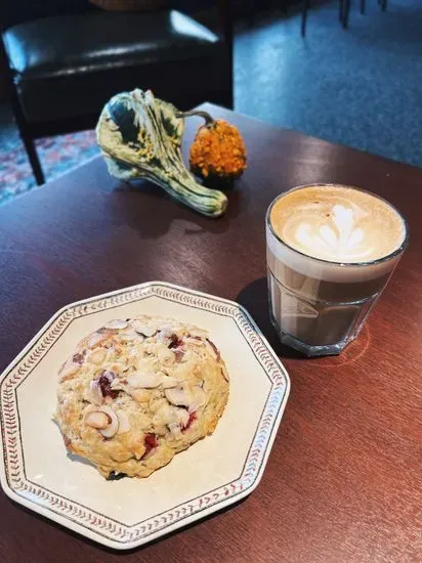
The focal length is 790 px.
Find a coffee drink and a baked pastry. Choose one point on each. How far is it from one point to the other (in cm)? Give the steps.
Coffee drink: at (328, 262), depth ≈ 47.6 cm
Baked pastry: at (139, 393), depth ≈ 46.0 cm
Offset in the image plane ≈ 13.5 cm
Depth offset = 47.6 - 46.0 = 1.6 cm
Total distance = √(offset in the image plane² + depth offset²) = √(13.5² + 1.6²) = 13.6 cm
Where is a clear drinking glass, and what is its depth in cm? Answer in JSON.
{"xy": [323, 293], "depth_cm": 49.9}
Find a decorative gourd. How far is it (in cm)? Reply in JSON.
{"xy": [152, 148], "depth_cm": 65.1}
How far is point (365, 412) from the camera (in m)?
0.494
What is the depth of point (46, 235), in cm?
64.1
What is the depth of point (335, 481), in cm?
46.1
